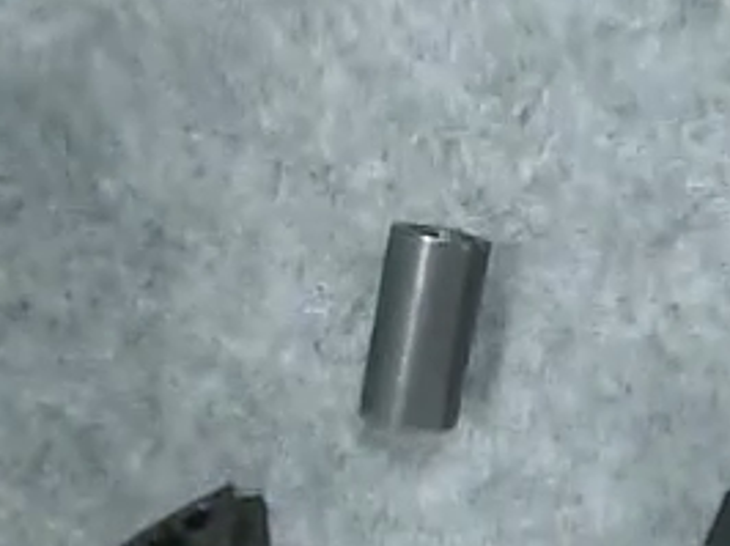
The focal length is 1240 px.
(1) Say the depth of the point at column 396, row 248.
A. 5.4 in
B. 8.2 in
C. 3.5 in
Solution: B.
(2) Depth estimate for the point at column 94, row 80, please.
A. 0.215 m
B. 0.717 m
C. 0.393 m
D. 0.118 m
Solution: A.
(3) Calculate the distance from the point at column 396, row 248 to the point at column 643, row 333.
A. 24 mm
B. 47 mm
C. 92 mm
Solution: B.
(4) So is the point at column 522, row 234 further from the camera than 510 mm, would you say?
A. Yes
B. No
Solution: B.
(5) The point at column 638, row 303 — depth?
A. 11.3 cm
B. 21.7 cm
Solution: B.
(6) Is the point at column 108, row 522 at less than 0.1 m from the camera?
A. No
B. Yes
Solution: A.
